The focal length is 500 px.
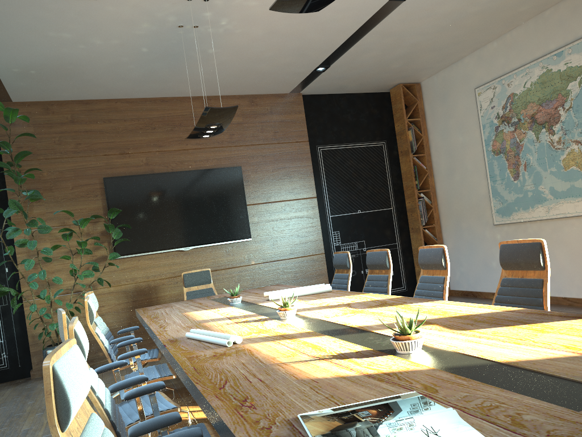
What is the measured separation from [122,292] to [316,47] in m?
4.26

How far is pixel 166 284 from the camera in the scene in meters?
7.40

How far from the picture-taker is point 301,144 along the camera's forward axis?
8.26 meters

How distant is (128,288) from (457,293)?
531 centimetres

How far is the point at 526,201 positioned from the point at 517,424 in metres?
6.32

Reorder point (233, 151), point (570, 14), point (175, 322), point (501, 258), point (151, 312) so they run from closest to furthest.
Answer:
point (501, 258)
point (175, 322)
point (151, 312)
point (570, 14)
point (233, 151)

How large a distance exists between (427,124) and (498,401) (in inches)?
309

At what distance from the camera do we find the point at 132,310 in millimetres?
7216

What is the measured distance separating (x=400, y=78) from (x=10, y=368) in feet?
23.8

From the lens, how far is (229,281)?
7.73 meters

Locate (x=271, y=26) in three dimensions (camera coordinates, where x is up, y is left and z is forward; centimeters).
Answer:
(239, 21, 559)

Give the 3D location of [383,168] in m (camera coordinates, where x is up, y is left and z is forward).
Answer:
(1.29, -1.64, 8.91)

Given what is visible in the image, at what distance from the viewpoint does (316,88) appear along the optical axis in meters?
8.18

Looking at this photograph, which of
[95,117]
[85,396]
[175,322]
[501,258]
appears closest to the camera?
[85,396]

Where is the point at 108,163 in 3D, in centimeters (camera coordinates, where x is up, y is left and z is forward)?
(112, 260, 720)

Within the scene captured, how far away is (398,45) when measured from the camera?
674 centimetres

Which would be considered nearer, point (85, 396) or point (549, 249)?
point (85, 396)

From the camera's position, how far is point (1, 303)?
6735 mm

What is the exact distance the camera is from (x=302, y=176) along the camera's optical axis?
825 centimetres

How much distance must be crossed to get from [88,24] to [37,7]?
1.72ft

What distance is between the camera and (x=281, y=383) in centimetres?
195

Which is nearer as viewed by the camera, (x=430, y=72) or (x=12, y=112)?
(x=12, y=112)
